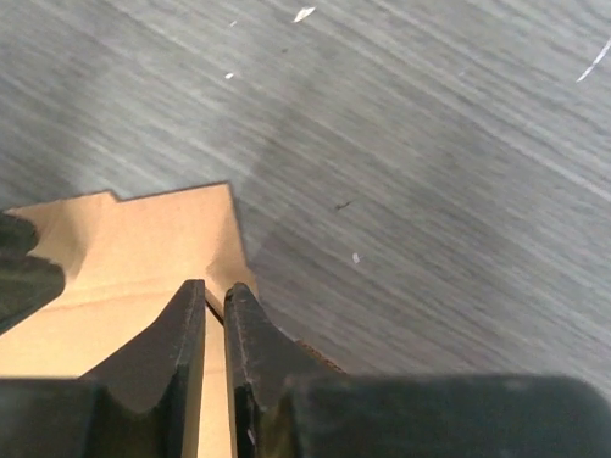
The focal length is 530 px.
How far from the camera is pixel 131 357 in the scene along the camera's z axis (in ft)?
0.282

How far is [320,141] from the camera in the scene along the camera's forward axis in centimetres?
16.4

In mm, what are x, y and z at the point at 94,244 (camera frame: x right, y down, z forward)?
(-72, 5, 172)

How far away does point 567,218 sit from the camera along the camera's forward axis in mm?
168

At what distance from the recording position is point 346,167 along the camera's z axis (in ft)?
0.545

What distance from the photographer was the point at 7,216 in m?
0.155

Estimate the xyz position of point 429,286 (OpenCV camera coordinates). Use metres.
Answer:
(0.038, 0.018, 0.174)

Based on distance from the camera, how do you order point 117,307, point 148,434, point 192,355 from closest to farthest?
point 148,434 → point 192,355 → point 117,307

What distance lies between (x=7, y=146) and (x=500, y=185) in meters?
0.158

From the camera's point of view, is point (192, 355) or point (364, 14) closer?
point (192, 355)

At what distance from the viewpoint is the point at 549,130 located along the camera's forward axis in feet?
0.535

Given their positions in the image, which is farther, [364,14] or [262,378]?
[364,14]

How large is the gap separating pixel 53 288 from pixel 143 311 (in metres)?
0.033

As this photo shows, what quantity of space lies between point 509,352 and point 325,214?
0.239 feet

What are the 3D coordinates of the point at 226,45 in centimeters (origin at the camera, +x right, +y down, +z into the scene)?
(-2.4, -5.6, 15.8)

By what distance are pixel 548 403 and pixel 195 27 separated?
150 millimetres

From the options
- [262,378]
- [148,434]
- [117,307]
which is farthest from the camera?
[117,307]

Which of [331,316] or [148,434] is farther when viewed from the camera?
[331,316]

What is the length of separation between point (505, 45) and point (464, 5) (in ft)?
0.054

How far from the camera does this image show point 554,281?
173 millimetres

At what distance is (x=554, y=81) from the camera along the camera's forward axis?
0.160 m

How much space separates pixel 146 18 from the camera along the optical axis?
15.7 cm

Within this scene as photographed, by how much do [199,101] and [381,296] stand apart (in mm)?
85
